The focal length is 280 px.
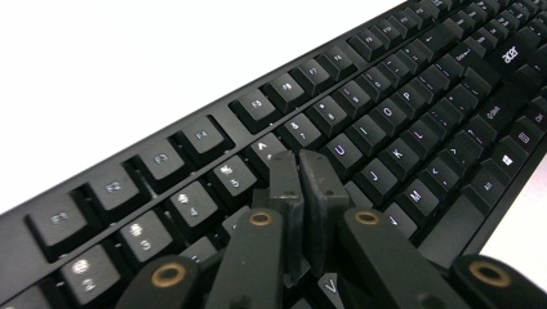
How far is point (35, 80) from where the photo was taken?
0.452ft

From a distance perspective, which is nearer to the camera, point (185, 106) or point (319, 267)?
point (319, 267)

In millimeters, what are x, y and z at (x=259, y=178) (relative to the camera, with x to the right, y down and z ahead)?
(-6, 10, 116)

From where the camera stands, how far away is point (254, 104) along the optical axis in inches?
5.01

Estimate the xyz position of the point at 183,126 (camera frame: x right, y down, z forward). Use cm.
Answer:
(-3.8, -1.2, 11.8)

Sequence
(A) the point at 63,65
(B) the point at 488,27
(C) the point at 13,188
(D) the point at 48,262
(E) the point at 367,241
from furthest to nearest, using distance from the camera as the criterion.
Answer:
(B) the point at 488,27 → (A) the point at 63,65 → (C) the point at 13,188 → (D) the point at 48,262 → (E) the point at 367,241

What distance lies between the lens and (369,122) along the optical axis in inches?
5.40

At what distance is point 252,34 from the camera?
0.593 feet

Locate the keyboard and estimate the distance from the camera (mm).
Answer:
(400, 103), 148 mm

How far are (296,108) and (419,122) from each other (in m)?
0.066

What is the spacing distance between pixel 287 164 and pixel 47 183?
0.104 metres

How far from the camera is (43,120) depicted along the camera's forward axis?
130 millimetres

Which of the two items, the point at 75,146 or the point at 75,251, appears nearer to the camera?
the point at 75,251

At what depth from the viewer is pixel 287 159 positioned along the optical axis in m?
0.095

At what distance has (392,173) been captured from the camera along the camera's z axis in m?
0.130

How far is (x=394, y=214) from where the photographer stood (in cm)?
11.9

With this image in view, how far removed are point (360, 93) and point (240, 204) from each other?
8.4 cm

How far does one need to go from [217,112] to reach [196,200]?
0.042 m
